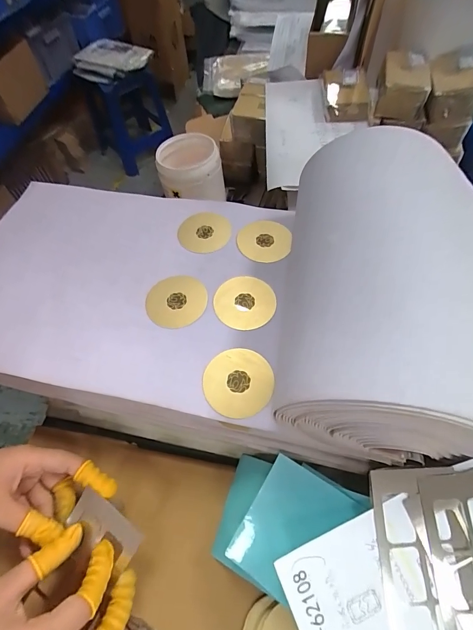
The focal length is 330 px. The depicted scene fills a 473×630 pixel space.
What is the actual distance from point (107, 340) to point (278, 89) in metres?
0.49

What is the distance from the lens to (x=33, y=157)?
1.54m

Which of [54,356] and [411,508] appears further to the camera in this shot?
[54,356]

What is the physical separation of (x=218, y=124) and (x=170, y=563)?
28.29 inches

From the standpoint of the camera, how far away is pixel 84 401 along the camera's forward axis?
0.32 metres

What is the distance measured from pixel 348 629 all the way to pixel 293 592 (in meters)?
0.04

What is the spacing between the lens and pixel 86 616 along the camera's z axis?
0.766 ft

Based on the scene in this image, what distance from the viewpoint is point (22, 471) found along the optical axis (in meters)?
0.28

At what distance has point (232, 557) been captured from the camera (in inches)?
10.41

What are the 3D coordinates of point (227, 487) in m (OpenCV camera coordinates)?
(-0.009, 0.171, 0.324)

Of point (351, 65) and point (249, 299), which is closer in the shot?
point (249, 299)

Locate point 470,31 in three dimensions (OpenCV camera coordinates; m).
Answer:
(0.310, -0.376, 0.435)

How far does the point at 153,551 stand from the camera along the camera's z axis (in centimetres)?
30.8

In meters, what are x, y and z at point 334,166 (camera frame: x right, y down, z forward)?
(0.096, -0.146, 0.323)

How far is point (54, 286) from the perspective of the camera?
349 mm

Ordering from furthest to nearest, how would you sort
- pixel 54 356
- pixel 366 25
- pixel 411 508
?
pixel 366 25 > pixel 54 356 > pixel 411 508

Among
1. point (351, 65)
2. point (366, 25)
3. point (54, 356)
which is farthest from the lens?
point (351, 65)

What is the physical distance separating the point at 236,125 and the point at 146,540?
54.6 centimetres

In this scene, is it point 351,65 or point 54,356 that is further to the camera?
point 351,65

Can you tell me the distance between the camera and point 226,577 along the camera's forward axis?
0.29m

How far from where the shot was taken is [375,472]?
0.24 metres

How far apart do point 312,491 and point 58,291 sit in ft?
1.01

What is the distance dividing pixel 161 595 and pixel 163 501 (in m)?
0.07
